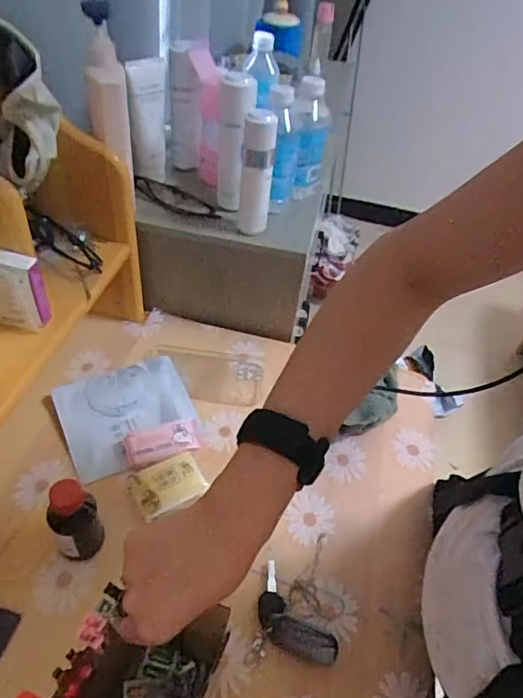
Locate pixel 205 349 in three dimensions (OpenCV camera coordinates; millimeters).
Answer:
(-78, 0, 708)

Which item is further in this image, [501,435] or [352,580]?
[501,435]

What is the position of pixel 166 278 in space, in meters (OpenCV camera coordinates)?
(-0.133, -0.099, 0.714)

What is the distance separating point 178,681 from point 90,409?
0.31 m

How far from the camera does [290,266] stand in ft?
2.20

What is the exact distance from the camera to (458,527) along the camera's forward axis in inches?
15.49

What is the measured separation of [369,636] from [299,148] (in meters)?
0.57

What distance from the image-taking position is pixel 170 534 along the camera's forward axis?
0.32 m

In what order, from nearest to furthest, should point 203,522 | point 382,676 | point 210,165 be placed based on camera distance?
point 203,522
point 382,676
point 210,165

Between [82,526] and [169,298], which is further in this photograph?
[169,298]

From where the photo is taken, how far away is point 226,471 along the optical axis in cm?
32.6

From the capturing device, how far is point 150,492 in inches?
20.81

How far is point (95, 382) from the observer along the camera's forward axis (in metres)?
0.64

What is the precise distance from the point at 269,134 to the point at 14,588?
1.763ft

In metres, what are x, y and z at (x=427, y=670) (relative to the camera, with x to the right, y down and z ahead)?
(0.149, 0.290, 0.454)

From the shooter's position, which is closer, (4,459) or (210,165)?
(4,459)

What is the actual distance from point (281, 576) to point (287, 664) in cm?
7.7

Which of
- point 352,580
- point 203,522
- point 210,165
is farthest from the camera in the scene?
point 210,165

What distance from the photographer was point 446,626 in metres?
0.36

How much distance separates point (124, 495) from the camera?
0.53m

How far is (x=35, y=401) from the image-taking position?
622mm

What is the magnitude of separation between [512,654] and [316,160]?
615 mm

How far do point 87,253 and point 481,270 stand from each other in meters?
0.44
